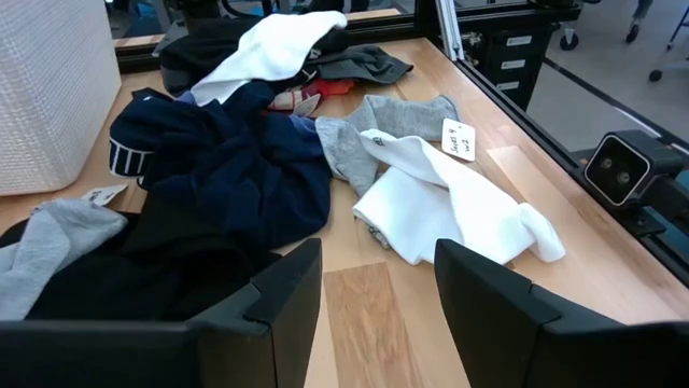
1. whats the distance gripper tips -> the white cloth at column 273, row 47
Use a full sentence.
The distance separating the white cloth at column 273, row 47 from the fingertips is 31.9 centimeters.
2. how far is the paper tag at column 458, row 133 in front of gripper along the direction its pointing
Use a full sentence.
The remaining forward travel before the fingers are even with the paper tag at column 458, row 133 is 25.6 centimeters.
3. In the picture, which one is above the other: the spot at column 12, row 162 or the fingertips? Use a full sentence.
The spot at column 12, row 162 appears above the fingertips in the picture.
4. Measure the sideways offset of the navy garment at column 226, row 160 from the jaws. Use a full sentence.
Lining my fingers up with the navy garment at column 226, row 160 takes a sideways move of 10.6 centimeters left.
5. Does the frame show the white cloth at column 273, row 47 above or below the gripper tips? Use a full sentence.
In the frame, the white cloth at column 273, row 47 is above the gripper tips.
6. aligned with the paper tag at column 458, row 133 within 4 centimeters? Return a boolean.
False
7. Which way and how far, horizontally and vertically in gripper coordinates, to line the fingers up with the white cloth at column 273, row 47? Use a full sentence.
In the gripper's frame, pointing the fingers straight at the white cloth at column 273, row 47 calls for a shift of 8.8 centimeters left and 7.8 centimeters up.
